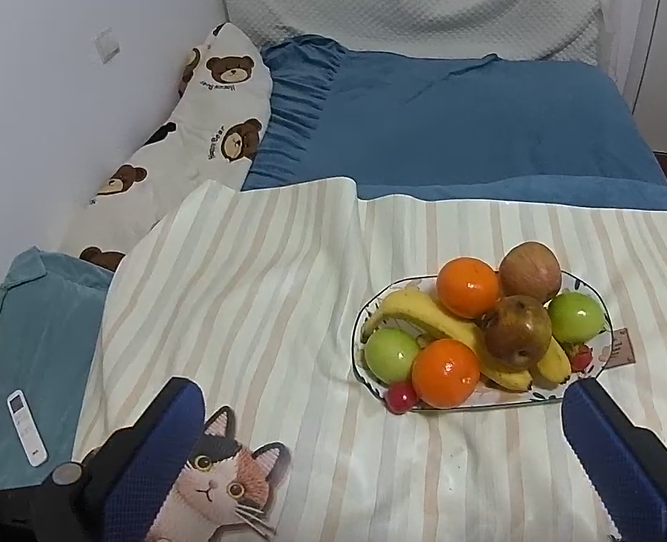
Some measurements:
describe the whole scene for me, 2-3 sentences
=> A patterned plate of mixed fruit sits on a cream striped cloth, with a cartoon cat figure near the bottom left. Behind it is a blue bed-like surface with a bear-print cushion along the white wall. A white remote lies on teal fabric at the left, and two dark blue gripper fingers show at the bottom corners.
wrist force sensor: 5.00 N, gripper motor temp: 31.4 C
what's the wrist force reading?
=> The wrist force sensor reads 5.00 N.
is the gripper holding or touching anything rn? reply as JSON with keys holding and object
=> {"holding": false, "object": null}
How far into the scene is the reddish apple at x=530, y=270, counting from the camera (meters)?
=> Approx. 0.395 metres
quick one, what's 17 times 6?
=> It's 102
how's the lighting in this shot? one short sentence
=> The lighting is fairly even indoor light, with small glossy highlights on the fruit.
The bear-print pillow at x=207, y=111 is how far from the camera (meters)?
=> Approx. 1.232 metres
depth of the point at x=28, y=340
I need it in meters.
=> Approx. 0.743 metres
